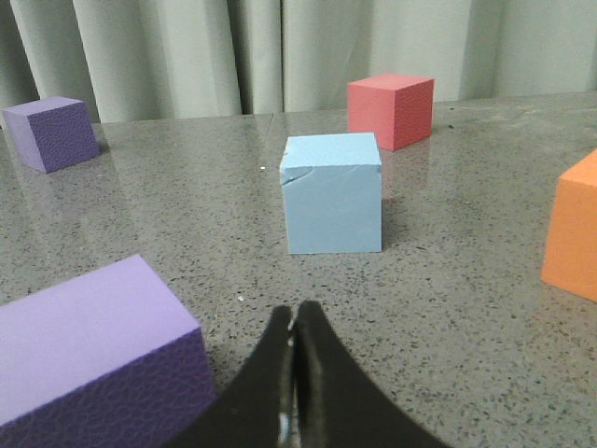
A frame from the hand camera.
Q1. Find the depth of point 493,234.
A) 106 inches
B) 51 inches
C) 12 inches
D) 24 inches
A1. C)

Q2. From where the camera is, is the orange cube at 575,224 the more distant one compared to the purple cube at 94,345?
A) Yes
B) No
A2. A)

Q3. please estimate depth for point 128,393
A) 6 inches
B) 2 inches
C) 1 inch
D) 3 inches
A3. A)

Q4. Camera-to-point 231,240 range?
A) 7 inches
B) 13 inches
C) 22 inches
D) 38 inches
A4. B)

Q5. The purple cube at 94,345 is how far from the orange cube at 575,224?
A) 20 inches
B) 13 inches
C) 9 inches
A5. C)

